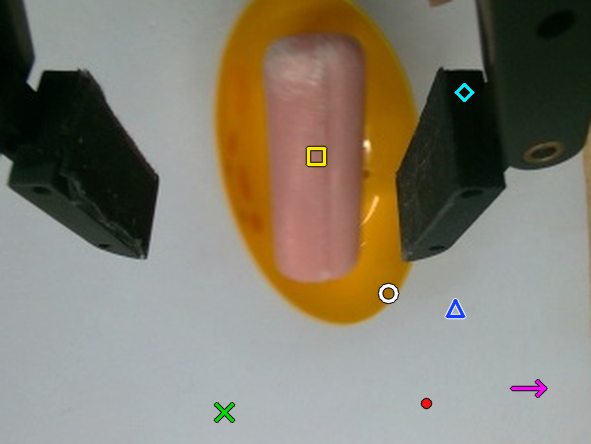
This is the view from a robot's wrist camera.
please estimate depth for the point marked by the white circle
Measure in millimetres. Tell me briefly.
Approximately 164 millimeters.
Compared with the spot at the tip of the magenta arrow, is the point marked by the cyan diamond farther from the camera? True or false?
False
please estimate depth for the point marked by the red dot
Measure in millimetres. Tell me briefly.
I'd say 257 millimeters.
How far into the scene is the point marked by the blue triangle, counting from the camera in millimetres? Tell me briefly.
Depth: 225 millimeters.
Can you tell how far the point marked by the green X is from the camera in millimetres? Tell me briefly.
I'd estimate 285 millimeters.
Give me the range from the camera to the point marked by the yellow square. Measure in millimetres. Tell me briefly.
I'd say 126 millimeters.
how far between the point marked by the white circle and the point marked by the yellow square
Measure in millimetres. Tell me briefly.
About 70 millimeters apart.
